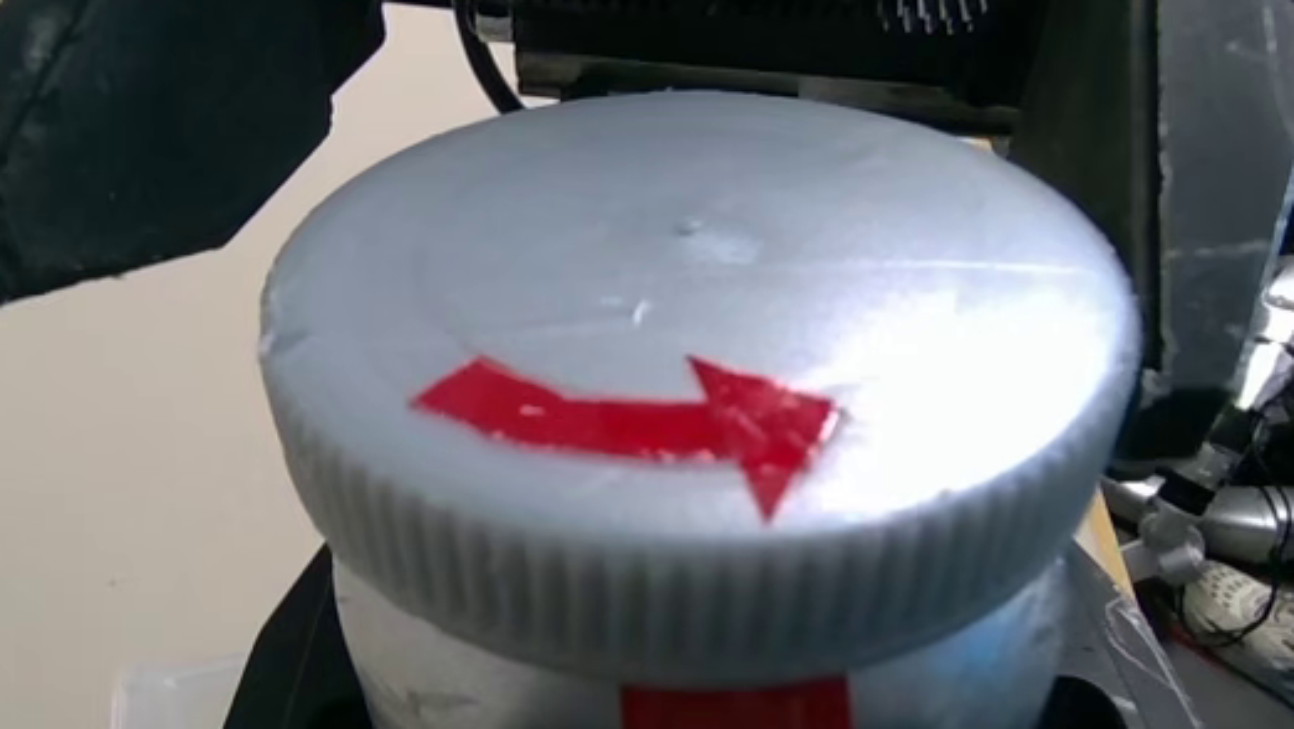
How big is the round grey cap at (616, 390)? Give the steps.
Real span ≈ 5.5 cm
Opposite edges: (268, 390), (1129, 390)
Apparent span = 1129 - 268 = 861 px
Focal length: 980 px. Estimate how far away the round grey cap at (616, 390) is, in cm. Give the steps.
Distance from the camera = focal length · real span / apparent span = 980 · 5.5 / 861 = 6.3 cm
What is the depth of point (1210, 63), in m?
0.081
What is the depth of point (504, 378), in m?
0.062
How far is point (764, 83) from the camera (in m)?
0.137
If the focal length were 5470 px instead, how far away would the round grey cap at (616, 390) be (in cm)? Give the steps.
Distance from the camera = focal length · real span / apparent span = 5470 · 5.5 / 861 = 34.9 cm
